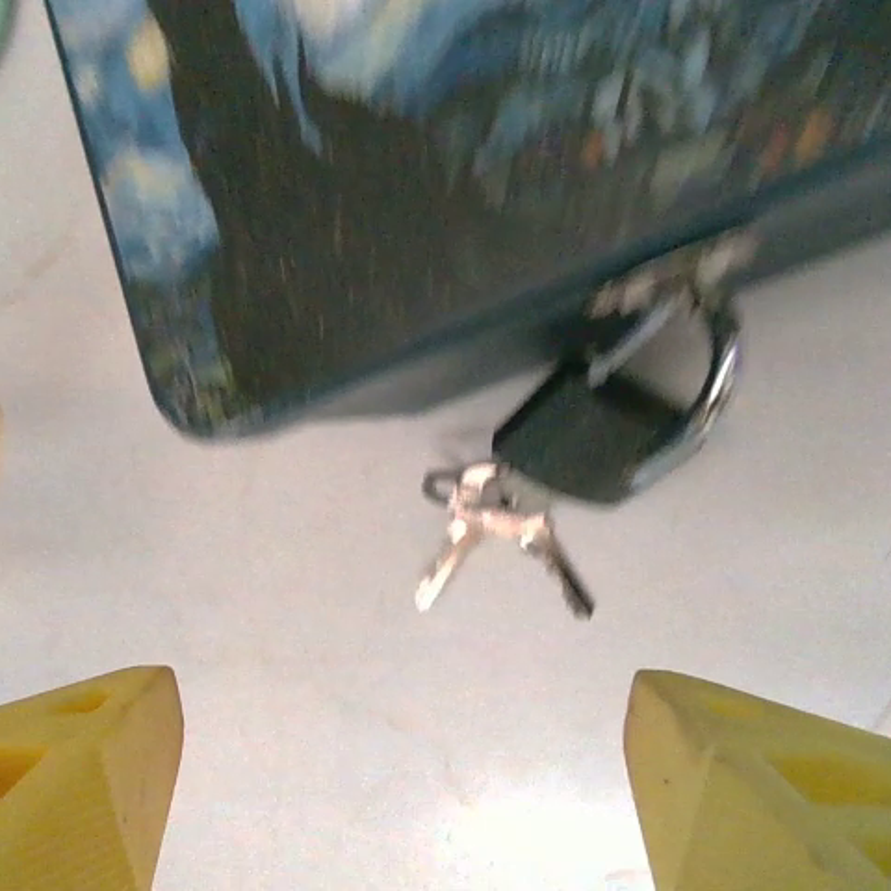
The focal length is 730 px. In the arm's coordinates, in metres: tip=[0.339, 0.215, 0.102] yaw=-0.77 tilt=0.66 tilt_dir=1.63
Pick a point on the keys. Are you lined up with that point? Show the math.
Keys: pixel (502, 529)
Going straight down, the gripper lands at: (590, 579)
Offset right in the picture ≈ -0.022 m
Offset up in the picture ≈ 0.010 m
Picture right, in the arm's axes = (cos(yaw), sin(yaw)) = (cos(-0.77), sin(-0.77)) = (0.718, -0.696)
Picture up, in the arm's axes = (-sin(yaw), cos(yaw)) = (0.696, 0.718)
Move = offset right * picture right + offset up * picture up = -0.022 * (0.718, -0.696) + 0.010 * (0.696, 0.718) = (-0.009, 0.022) m
New position = tip + move = (0.339, 0.215) + (-0.009, 0.022) = (0.330, 0.237) m
Distance to move = sqrt((-0.009)^2 + 0.022^2) = 0.024 m
Lined up (within 0.02 m)? 0.024 >= 0.02, so no
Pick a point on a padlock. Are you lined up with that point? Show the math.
Padlock: pixel (602, 439)
Going straight down, the gripper lands at: (590, 579)
Offset right in the picture ≈ 0.008 m
Offset up in the picture ≈ 0.033 m
Picture right, in the arm's axes = (cos(yaw), sin(yaw)) = (cos(-0.77), sin(-0.77)) = (0.718, -0.696)
Picture up, in the arm's axes = (-sin(yaw), cos(yaw)) = (0.696, 0.718)
Move = offset right * picture right + offset up * picture up = 0.008 * (0.718, -0.696) + 0.033 * (0.696, 0.718) = (0.029, 0.018) m
New position = tip + move = (0.339, 0.215) + (0.029, 0.018) = (0.368, 0.233) m
Distance to move = sqrt(0.029^2 + 0.018^2) = 0.034 m
Lined up (within 0.02 m)? 0.034 >= 0.02, so no
